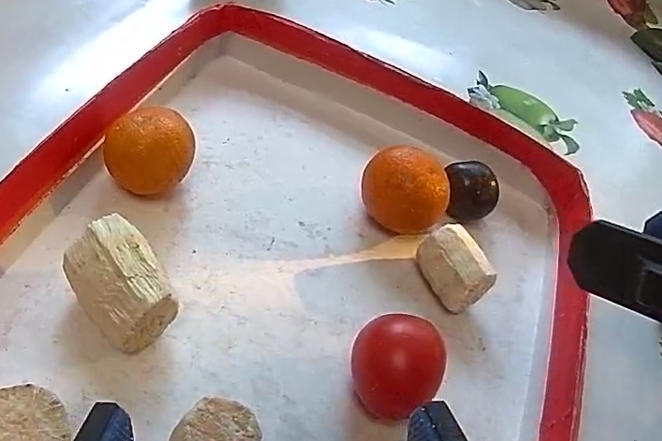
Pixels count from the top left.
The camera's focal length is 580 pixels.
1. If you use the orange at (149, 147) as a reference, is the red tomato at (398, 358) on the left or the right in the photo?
Right.
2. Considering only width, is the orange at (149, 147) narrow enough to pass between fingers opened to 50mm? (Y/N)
Y.
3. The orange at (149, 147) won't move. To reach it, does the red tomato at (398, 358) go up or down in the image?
Up.
